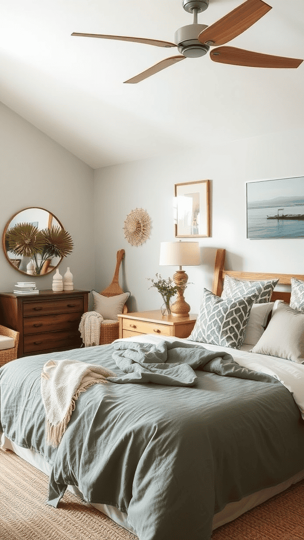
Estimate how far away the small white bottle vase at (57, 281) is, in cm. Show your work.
Edge pixels: (57, 268), (58, 291)
Real span ≈ 25.1 cm
Span in the image = sqrt((58 - 57)^2 + (291 - 268)^2) = 23 px
Focal length ≈ 490 px
Distance from the camera = focal length * real span / span in the image = 490 * 25.1 / 23 = 534.7 cm
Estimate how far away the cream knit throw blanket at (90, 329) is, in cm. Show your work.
Edge pixels: (93, 311), (87, 346)
Real span ≈ 38.0 cm
Span in the image = sqrt((93 - 87)^2 + (346 - 311)^2) = 36 px
Distance from the camera = focal length * real span / span in the image = 490 * 38.0 / 36 = 517.2 cm
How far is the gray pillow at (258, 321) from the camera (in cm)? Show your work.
Edge pixels: (263, 303), (249, 344)
Real span ≈ 31.3 cm
Span in the image = sqrt((263 - 249)^2 + (344 - 303)^2) = 43 px
Distance from the camera = focal length * real span / span in the image = 490 * 31.3 / 43 = 356.7 cm
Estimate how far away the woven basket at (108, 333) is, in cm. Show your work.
Edge pixels: (108, 319), (108, 343)
Real span ≈ 25.2 cm
Span in the image = 343 - 319 = 24 px
Distance from the camera = focal length * real span / span in the image = 490 * 25.2 / 24 = 514.5 cm
